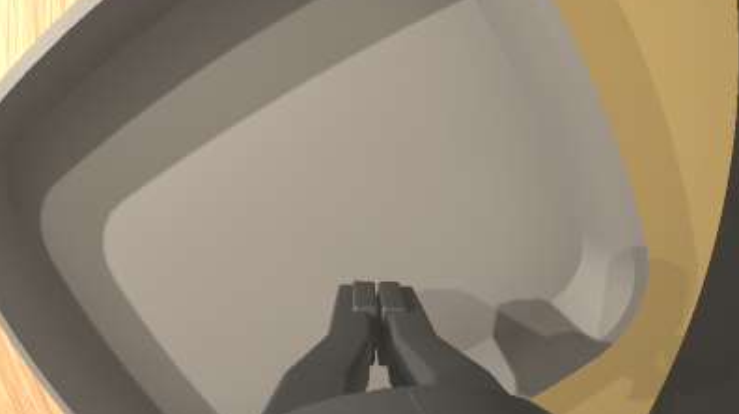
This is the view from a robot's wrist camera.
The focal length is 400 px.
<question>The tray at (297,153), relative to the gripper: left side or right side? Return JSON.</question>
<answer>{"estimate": "left"}</answer>
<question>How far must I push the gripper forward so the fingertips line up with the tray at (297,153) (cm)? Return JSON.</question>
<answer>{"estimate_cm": 3.6}</answer>
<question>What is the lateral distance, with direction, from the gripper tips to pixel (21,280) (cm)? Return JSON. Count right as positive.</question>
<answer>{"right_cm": -16.4}</answer>
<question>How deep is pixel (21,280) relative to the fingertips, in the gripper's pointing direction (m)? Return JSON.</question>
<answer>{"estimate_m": 0.018}</answer>
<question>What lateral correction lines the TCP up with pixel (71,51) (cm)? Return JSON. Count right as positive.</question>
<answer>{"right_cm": -10.9}</answer>
